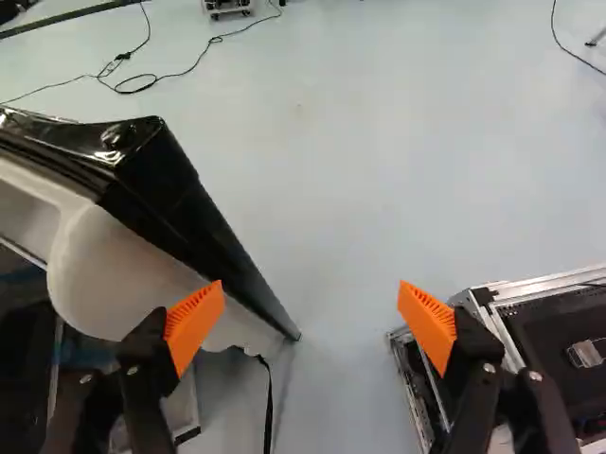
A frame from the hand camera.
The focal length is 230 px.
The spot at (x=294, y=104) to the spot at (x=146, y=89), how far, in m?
1.144 m
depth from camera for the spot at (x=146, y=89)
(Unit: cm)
165.1 cm
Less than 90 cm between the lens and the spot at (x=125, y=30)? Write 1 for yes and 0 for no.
0
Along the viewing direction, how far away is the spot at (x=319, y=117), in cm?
141.2 cm
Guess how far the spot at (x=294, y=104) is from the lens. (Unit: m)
1.490 m
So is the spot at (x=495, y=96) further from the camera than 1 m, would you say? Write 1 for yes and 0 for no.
1
